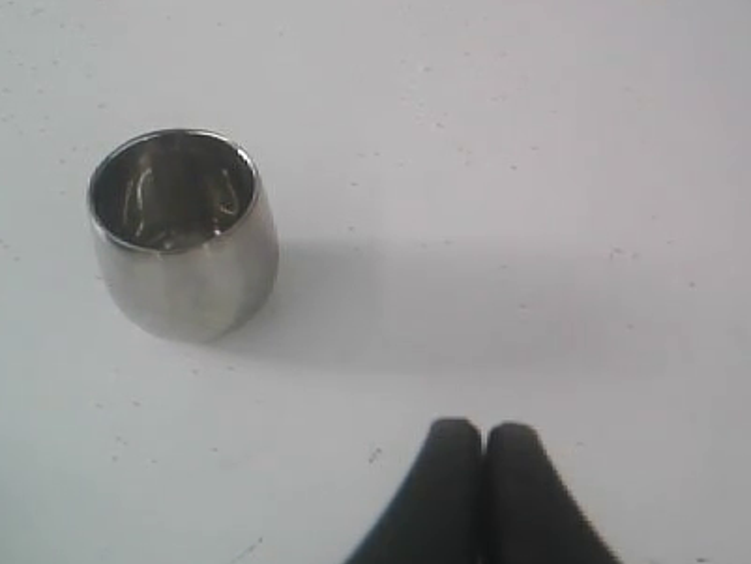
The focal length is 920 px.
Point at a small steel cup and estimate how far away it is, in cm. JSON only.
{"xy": [176, 201], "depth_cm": 41.6}
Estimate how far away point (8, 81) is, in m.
0.513
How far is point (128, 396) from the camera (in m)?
0.404
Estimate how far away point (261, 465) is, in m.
0.389
